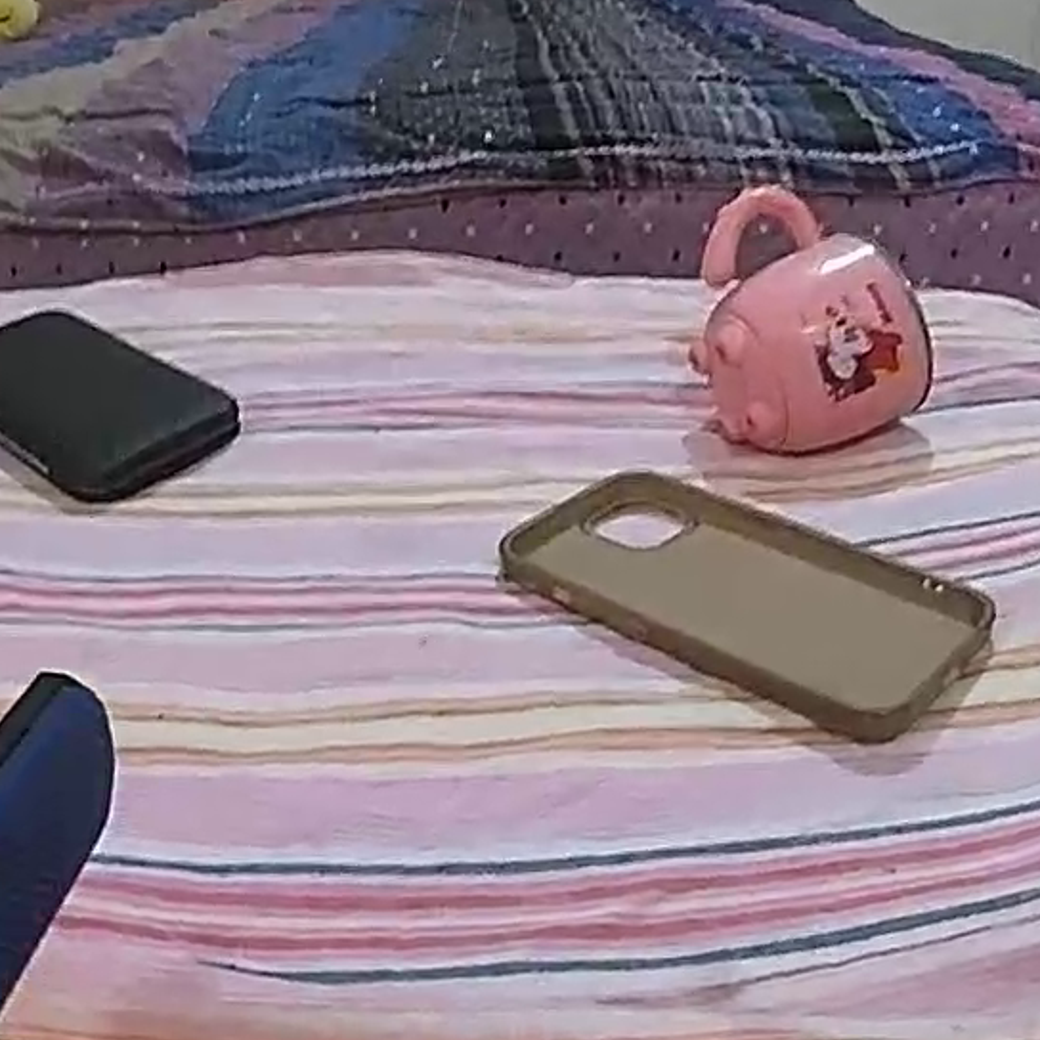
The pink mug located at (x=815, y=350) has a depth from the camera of 43.3 centimetres.
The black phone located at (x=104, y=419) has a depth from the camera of 44.6 centimetres.
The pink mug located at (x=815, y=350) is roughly 8.3 centimetres across.
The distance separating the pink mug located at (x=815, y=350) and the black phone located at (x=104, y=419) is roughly 27.9 centimetres.
